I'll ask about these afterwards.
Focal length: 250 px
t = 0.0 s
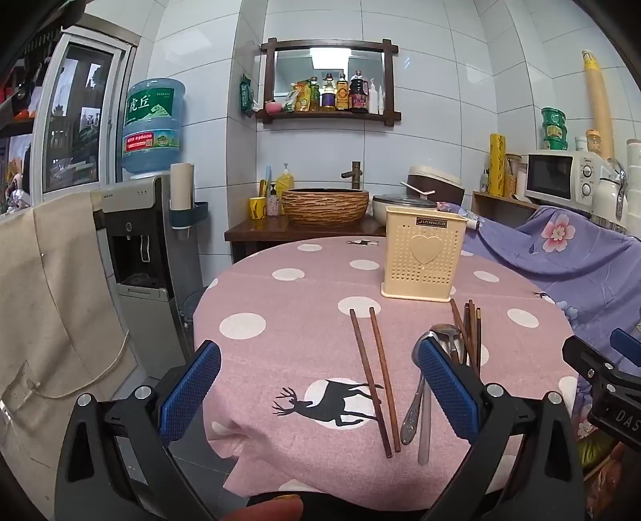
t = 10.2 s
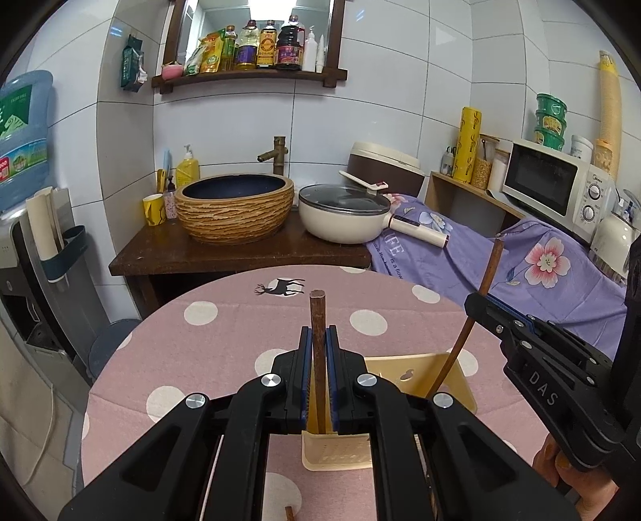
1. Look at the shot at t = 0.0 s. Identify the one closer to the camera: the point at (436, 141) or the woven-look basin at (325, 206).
the woven-look basin at (325, 206)
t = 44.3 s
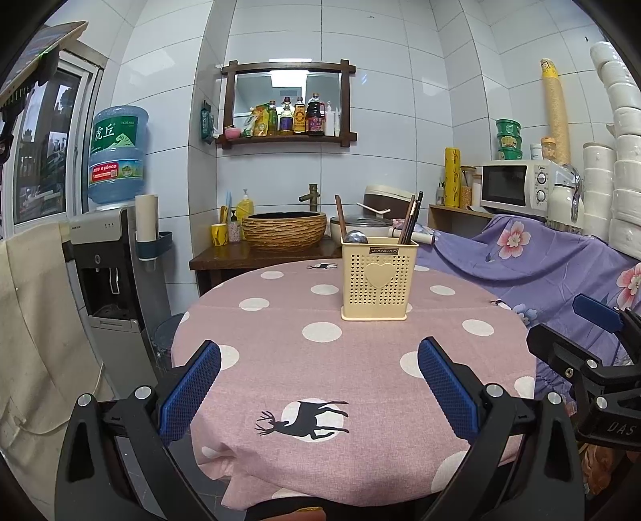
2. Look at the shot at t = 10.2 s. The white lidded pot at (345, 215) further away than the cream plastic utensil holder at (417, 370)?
yep
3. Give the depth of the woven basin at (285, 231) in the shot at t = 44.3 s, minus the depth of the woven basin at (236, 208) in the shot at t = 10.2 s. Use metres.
0.37 m
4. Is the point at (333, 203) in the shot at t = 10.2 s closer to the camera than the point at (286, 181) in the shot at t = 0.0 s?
yep
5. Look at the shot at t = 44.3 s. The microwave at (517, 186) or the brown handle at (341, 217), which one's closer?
the brown handle
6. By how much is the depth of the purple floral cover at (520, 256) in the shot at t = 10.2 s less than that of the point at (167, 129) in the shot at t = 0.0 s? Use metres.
0.10 m
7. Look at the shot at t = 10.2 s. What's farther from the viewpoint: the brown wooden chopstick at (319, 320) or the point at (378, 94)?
the point at (378, 94)
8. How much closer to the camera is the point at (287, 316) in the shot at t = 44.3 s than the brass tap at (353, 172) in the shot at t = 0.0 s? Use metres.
0.67 m
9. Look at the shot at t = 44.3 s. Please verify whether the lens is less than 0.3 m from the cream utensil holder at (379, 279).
nope
